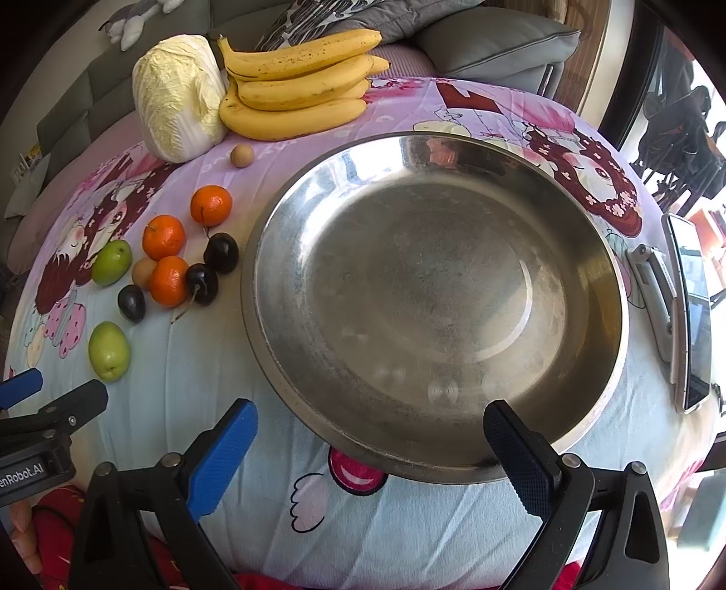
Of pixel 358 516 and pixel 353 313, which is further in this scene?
pixel 353 313

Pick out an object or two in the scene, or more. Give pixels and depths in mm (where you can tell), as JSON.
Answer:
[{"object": "steel bowl", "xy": [590, 282], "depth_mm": 143}, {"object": "green fruit", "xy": [109, 351]}, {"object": "phone", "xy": [692, 313]}]

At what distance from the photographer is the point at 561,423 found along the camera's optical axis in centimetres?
10.4

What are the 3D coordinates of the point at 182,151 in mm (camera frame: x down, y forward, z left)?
(-197, 228, 218)

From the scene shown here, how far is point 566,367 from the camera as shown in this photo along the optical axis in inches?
5.17

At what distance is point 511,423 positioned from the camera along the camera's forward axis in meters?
0.085

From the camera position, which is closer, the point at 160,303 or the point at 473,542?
the point at 473,542

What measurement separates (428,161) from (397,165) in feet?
0.084

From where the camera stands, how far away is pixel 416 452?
106 mm

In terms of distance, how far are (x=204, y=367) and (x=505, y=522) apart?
190 millimetres

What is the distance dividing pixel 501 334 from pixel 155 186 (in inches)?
15.40

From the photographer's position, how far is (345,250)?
6.91 inches

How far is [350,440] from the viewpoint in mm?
101

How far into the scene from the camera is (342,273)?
16.8 cm

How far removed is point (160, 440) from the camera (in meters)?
0.128

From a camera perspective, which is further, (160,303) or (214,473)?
(160,303)

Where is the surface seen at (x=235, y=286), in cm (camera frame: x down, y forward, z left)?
(-2.3, 17.0, 8.9)

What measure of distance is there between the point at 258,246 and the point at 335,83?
0.714 feet
